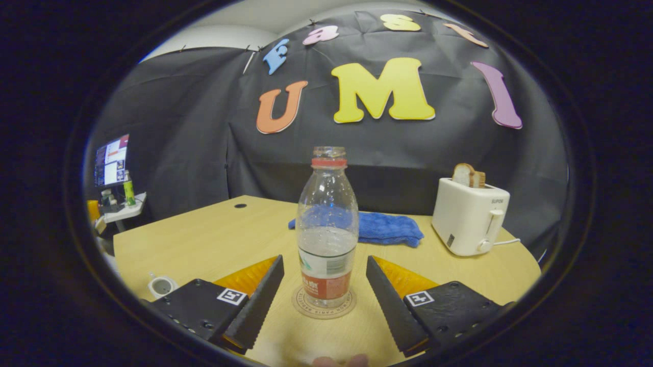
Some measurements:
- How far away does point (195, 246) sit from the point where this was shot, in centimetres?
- Roughly 29.1 cm.
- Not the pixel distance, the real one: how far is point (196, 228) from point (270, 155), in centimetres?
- Roughly 52.3 cm.
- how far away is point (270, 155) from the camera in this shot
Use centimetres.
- Roughly 77.5 cm.
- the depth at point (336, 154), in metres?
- Roughly 0.138 m.
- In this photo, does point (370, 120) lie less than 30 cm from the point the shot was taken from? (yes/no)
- No.
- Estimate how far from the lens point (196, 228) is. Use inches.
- Roughly 16.4 in.
